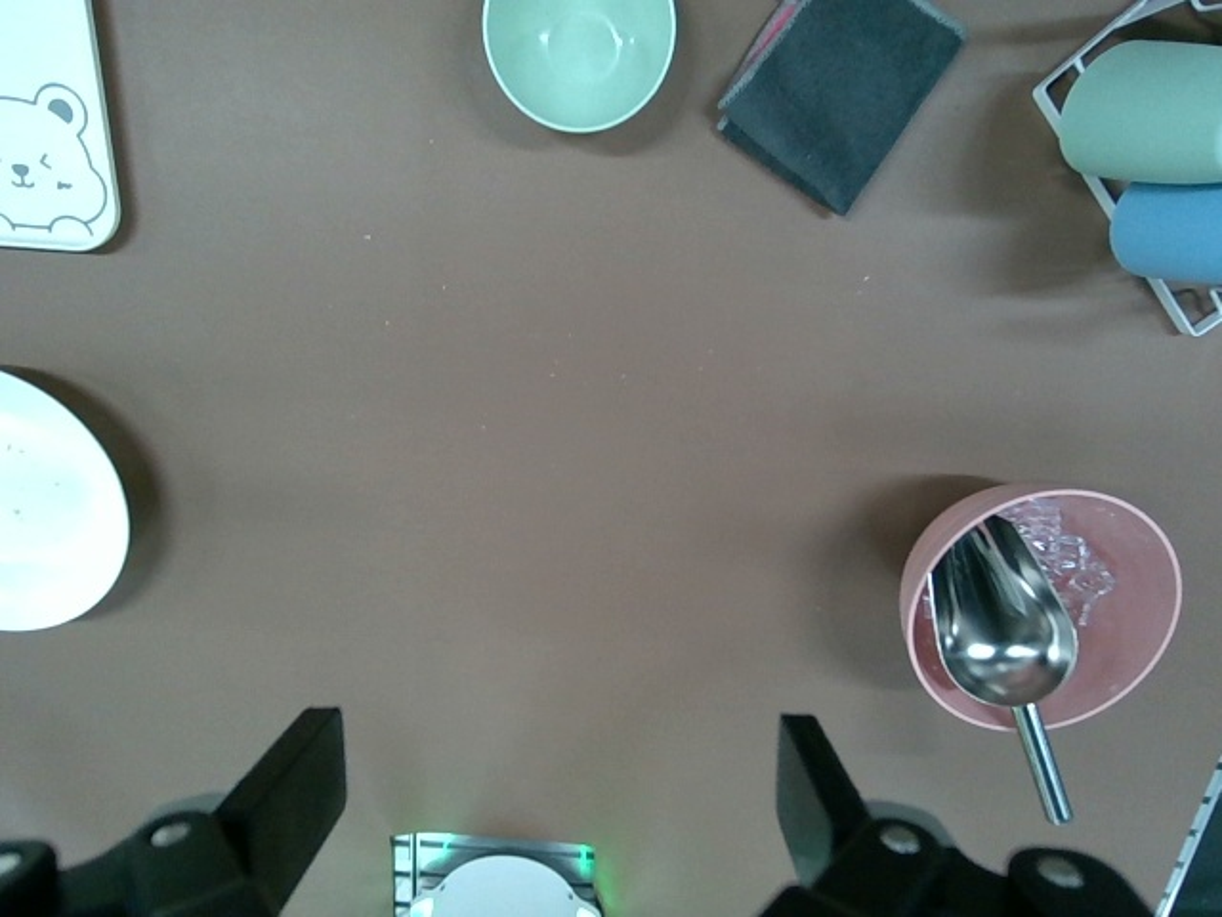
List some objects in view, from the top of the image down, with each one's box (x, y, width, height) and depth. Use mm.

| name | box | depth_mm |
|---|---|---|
| white bear tray | [0, 0, 120, 252] | 532 |
| mint green bowl | [483, 0, 195, 134] | 503 |
| dark green cloth | [718, 0, 246, 216] | 502 |
| blue cup | [1109, 183, 113, 104] | 457 |
| white round plate | [0, 373, 130, 257] | 595 |
| pink cup | [899, 485, 283, 245] | 565 |
| silver metal spoon | [930, 516, 147, 307] | 560 |

